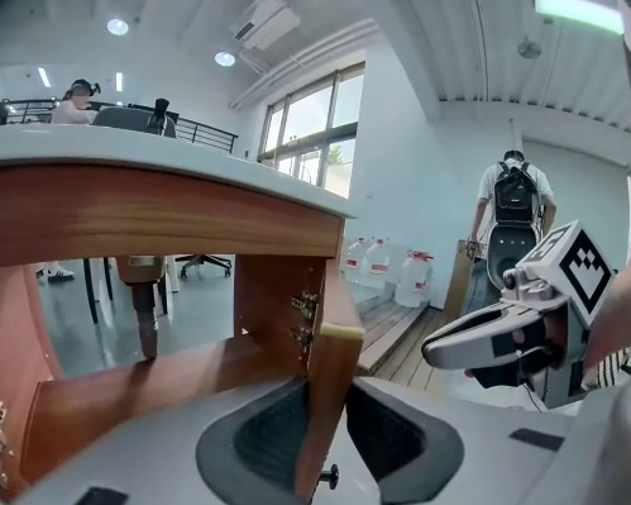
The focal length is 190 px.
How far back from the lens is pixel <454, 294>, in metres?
About 1.990 m

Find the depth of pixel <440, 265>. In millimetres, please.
About 2155 mm

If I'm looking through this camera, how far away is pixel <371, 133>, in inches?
About 111.3 in

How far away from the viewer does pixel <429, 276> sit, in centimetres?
About 188.1 cm

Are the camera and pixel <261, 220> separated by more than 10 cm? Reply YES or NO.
YES

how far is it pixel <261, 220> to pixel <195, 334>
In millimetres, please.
About 736 mm

